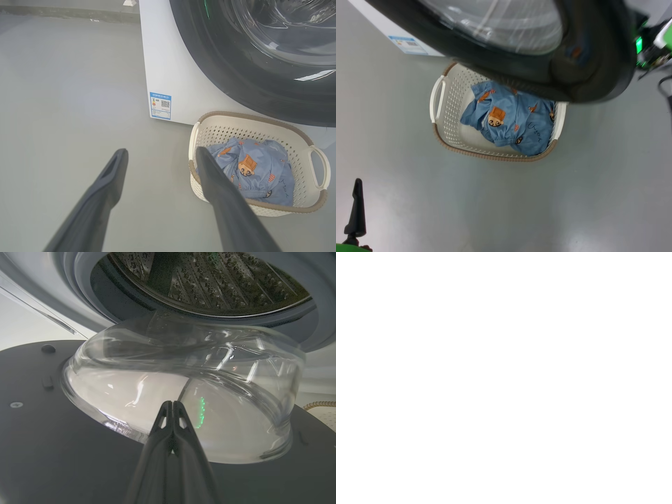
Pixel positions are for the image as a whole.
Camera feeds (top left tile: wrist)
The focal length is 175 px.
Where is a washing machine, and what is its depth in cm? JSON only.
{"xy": [170, 69], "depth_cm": 42.5}
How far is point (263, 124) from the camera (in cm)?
45.1
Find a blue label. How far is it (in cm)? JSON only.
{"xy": [159, 105], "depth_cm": 53.6}
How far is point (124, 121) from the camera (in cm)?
60.2
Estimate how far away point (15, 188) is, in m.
0.456
